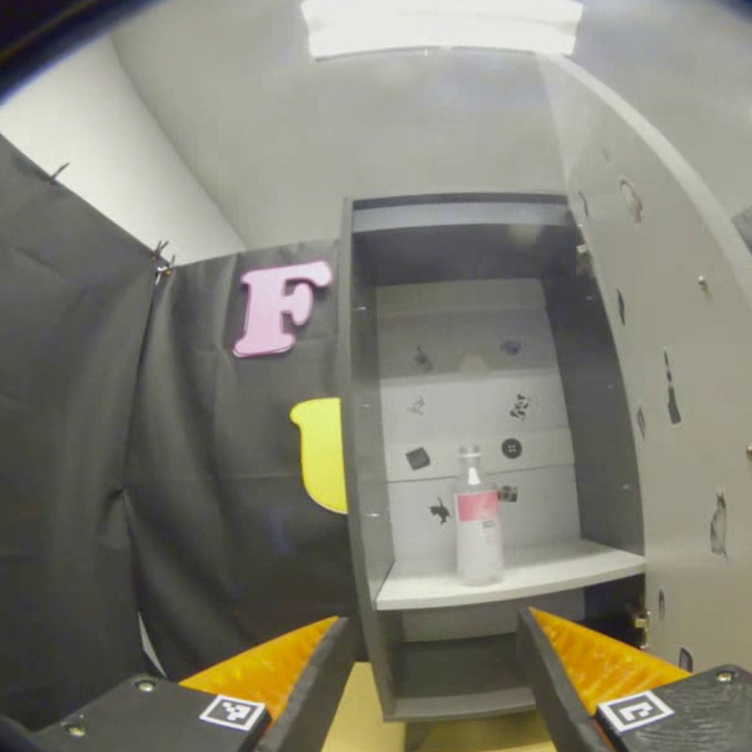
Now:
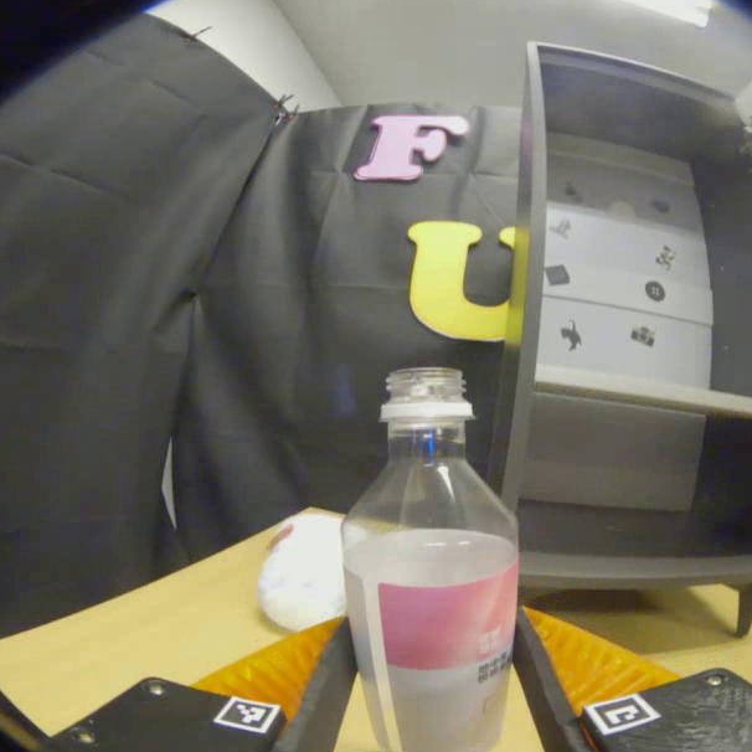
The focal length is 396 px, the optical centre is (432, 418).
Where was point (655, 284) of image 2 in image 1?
[512, 441]
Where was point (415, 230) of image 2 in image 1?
[296, 411]
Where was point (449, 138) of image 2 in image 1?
[315, 292]
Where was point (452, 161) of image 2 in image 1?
[321, 322]
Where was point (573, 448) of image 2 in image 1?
hidden
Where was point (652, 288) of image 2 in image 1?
[508, 446]
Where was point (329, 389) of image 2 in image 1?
[257, 568]
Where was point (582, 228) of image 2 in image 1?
[435, 400]
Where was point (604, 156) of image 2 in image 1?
[449, 307]
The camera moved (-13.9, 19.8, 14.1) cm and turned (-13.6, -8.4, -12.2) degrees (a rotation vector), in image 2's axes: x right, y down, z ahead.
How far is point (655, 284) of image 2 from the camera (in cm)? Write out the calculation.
Same point in image 1: (512, 441)
Lens distortion: too large to triangulate
Depth ~ 62.3 cm
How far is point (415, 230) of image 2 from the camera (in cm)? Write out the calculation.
Same point in image 1: (296, 411)
Lens distortion: too large to triangulate
Depth ~ 86.4 cm
